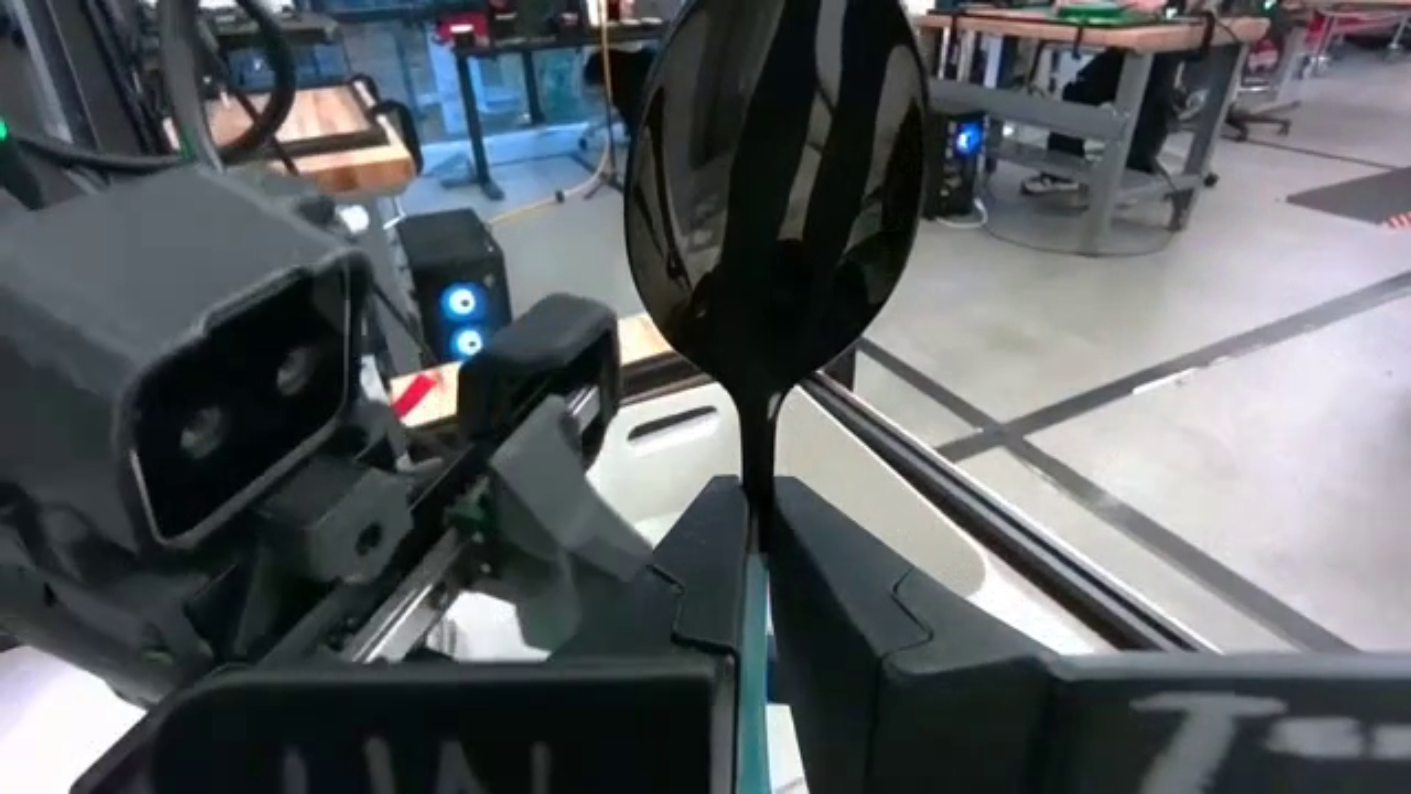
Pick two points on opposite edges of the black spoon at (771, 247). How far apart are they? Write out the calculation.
Physical size ≈ 3.5 cm
Opposite edges: (627, 247), (911, 247)
Apparent size = 911 − 627 = 284 px
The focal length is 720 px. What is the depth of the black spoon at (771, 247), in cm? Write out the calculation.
Distance from the camera = focal length × physical size / apparent size = 720 × 3.5 / 284 = 8.9 cm
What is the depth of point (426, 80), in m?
3.737
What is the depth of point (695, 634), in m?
0.062
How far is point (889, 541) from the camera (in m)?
0.362
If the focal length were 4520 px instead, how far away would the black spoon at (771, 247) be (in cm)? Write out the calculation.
Distance from the camera = focal length × physical size / apparent size = 4520 × 3.5 / 284 = 55.7 cm
